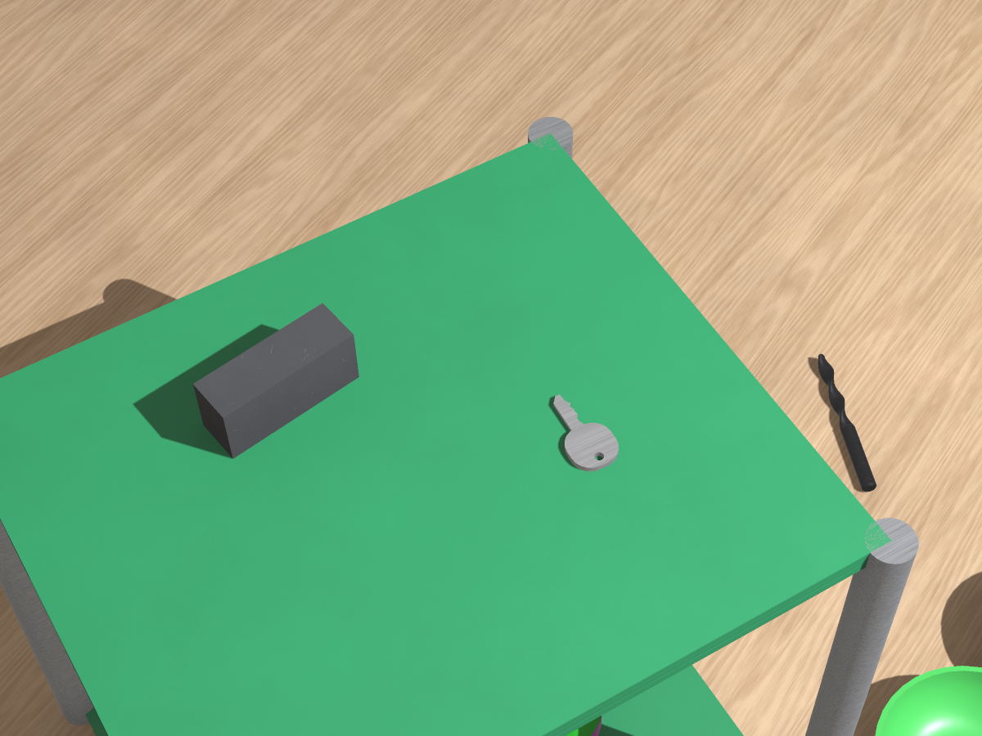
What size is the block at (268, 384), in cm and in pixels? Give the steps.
Physical size ≈ 7.3 cm
Opposite edges: (204, 426), (350, 332)
Size in pixels = √((350 − 204)² + (426 − 332)²) = 174 px
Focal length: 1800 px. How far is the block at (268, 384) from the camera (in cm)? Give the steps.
Depth = focal length × physical size ÷ size in pixels = 1800 × 7.3 ÷ 174 = 75.5 cm
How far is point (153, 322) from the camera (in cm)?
80.2
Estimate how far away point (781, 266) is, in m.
1.20
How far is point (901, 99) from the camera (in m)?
1.29
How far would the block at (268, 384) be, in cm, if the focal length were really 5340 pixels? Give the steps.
Depth = focal length × physical size ÷ size in pixels = 5340 × 7.3 ÷ 174 = 224.0 cm
